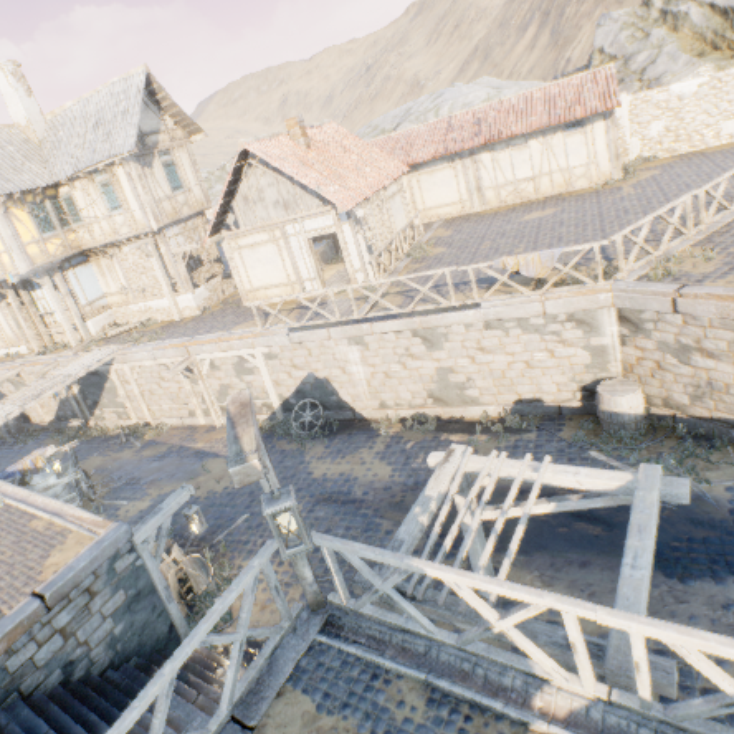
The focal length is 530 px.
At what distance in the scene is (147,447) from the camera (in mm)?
19448

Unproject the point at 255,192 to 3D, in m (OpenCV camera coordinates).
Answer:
(-4.12, -6.40, 18.49)

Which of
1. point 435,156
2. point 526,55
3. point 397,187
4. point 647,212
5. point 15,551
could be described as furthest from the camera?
point 526,55

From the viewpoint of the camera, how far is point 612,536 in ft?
36.2

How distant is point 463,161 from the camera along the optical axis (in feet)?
80.8

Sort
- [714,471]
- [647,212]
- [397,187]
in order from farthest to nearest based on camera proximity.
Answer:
[397,187], [647,212], [714,471]

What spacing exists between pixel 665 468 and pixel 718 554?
2.33 metres

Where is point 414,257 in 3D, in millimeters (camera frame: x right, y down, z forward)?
(1720, -4342, 20603)

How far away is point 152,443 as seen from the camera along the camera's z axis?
19598 millimetres

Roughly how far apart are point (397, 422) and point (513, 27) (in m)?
72.7

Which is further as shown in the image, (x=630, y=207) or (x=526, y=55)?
(x=526, y=55)

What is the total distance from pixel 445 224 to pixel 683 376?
14571 millimetres

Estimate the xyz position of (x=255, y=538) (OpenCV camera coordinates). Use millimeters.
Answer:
(-2871, 4238, 13374)

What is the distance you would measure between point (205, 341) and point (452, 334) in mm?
8546

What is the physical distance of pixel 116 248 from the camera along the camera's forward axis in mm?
22016

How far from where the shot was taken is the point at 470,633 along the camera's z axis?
18.2ft

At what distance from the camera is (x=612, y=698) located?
16.3 ft

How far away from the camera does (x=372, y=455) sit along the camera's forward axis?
50.5ft

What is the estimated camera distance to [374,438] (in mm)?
16154

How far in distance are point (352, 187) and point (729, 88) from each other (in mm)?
17036

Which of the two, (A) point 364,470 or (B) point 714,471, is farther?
(A) point 364,470

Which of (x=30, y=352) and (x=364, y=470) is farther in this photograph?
(x=30, y=352)

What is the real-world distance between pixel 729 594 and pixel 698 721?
5824 millimetres
